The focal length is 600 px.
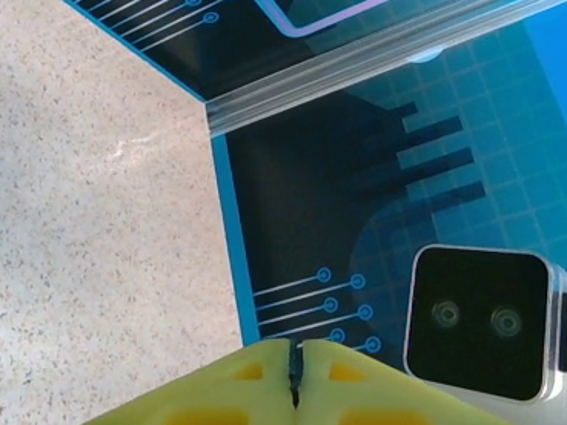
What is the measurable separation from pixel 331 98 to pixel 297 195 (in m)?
0.138

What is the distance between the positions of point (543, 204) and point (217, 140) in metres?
0.420

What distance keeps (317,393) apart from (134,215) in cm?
51.2

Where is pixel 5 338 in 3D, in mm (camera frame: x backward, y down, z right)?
(-391, 80, -178)

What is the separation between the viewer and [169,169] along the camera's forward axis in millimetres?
653

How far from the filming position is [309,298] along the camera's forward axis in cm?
74.4

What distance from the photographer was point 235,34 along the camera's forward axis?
700 millimetres

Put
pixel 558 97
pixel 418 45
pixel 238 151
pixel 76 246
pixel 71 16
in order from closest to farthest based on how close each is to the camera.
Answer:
pixel 76 246
pixel 71 16
pixel 558 97
pixel 418 45
pixel 238 151

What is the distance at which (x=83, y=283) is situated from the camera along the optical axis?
0.474 meters

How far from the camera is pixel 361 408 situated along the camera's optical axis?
0.072 meters

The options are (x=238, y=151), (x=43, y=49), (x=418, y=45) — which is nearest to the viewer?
(x=43, y=49)

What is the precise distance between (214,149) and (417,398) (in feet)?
2.445

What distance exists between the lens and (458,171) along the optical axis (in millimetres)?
701

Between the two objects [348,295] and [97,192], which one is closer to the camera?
[97,192]

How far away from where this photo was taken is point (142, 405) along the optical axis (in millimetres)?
72

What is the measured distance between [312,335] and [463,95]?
342 millimetres

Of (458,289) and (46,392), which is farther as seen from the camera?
(46,392)

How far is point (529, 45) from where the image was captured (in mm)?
695

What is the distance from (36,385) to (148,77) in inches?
14.72

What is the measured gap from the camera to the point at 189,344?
59.0cm

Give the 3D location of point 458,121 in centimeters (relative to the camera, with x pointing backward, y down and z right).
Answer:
(-71.3, -11.0, 21.2)

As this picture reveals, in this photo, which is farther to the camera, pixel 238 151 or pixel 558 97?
pixel 238 151

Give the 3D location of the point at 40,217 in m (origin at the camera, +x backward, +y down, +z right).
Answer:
(-0.449, 0.003, -0.181)
